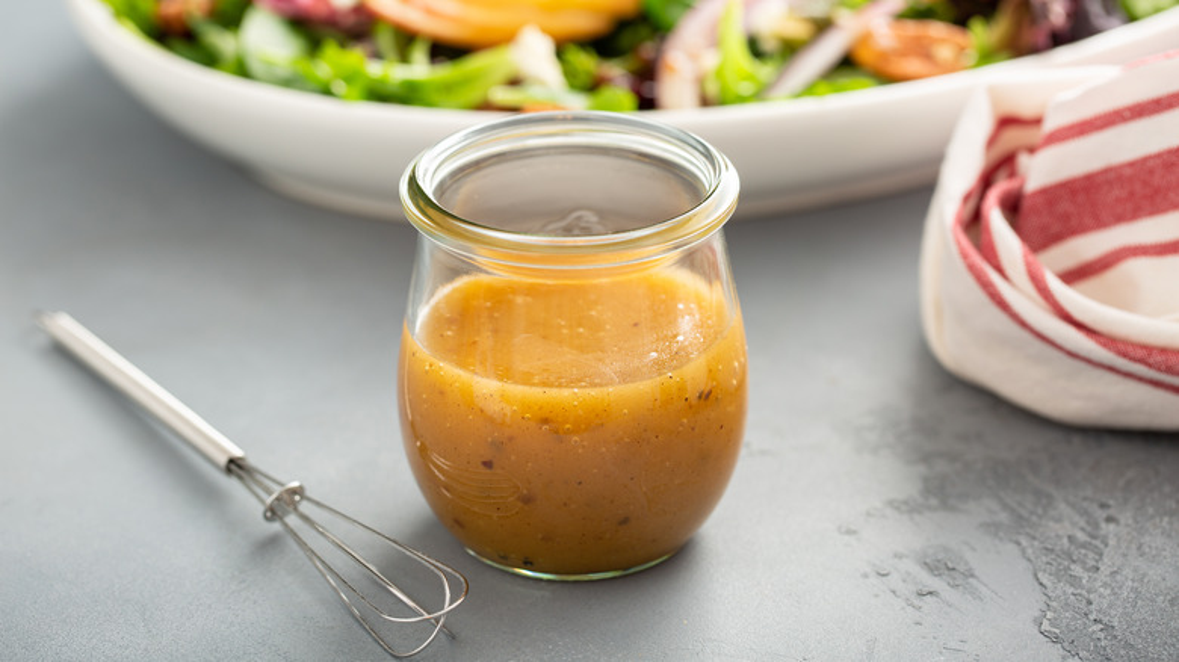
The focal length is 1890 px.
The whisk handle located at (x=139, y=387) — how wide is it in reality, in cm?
Roughly 0.6 cm
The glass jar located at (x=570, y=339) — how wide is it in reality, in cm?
Roughly 6.5 cm
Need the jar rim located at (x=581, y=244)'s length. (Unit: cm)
Roughly 6.2 cm
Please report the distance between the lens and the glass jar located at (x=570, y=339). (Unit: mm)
Roughly 352 mm
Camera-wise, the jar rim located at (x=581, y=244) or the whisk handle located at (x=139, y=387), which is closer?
The jar rim
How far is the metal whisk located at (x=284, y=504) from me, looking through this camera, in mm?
Roughly 400 mm
